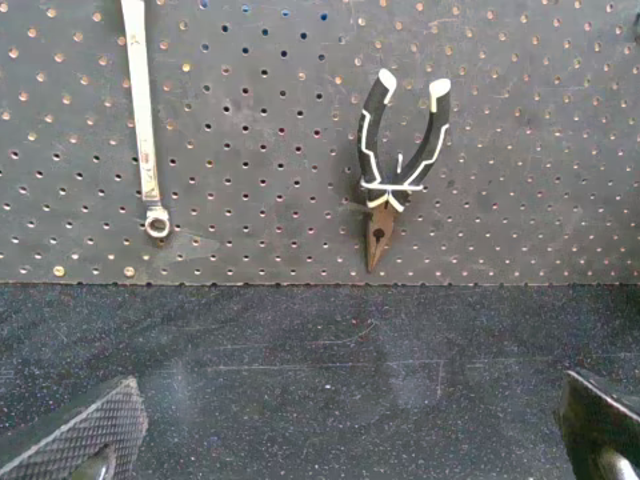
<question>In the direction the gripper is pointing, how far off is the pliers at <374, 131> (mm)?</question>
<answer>225</answer>
